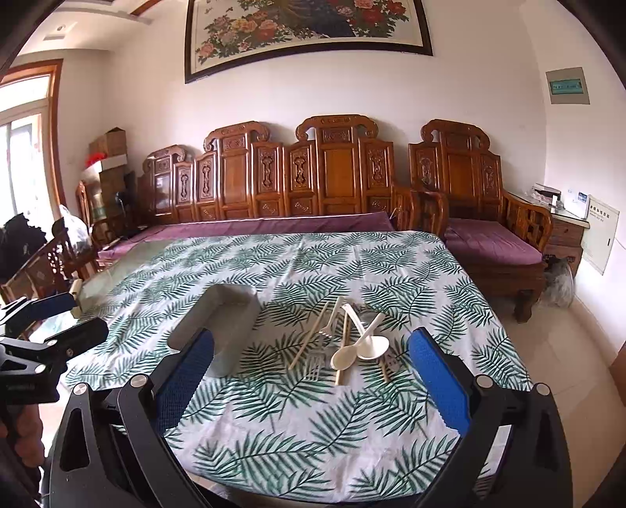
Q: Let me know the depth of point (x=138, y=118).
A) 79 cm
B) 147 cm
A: B
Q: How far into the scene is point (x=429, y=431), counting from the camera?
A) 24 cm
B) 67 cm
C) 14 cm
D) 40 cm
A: A
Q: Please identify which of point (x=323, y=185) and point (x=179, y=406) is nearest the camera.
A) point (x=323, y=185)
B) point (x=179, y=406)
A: B
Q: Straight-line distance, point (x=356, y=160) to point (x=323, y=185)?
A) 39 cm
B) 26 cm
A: B
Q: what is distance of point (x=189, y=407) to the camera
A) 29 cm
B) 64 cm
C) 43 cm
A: A
